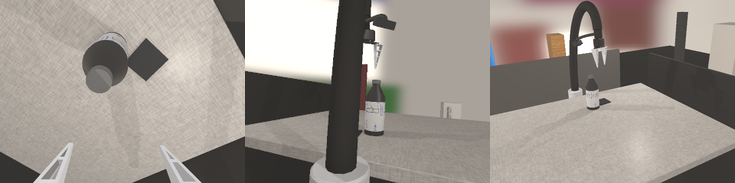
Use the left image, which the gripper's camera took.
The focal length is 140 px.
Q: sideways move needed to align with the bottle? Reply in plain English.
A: 1.0 cm left, roughly.
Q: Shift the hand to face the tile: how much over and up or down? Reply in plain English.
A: About 7.8 cm right and 4.7 cm up.
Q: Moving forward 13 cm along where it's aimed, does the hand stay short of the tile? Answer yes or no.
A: yes
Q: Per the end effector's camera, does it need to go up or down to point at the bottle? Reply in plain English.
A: Shift up, then it points at the bottle.
